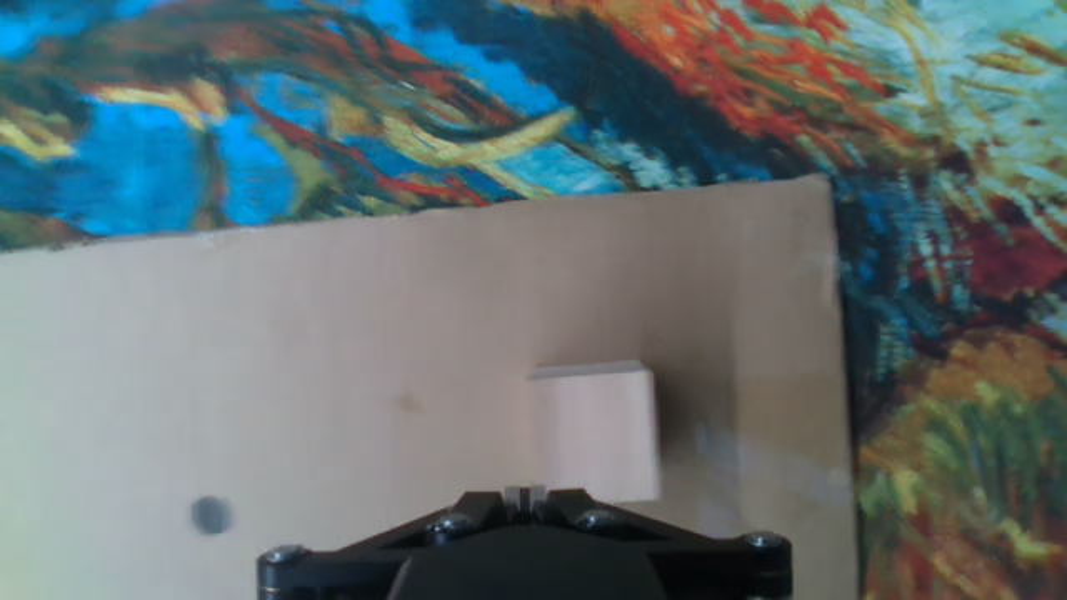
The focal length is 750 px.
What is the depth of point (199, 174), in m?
0.413
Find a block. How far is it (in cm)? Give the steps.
Location: (594, 399)
Opposite edges: (536, 438), (656, 429)
Size in the image = sqrt((656 - 536)^2 + (438 - 429)^2) = 120 px
True size: about 5.5 cm
Depth = focal length * true size / size in the image = 750 * 5.5 / 120 = 34.4 cm
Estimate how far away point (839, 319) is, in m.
0.404
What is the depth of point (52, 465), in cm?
40.7
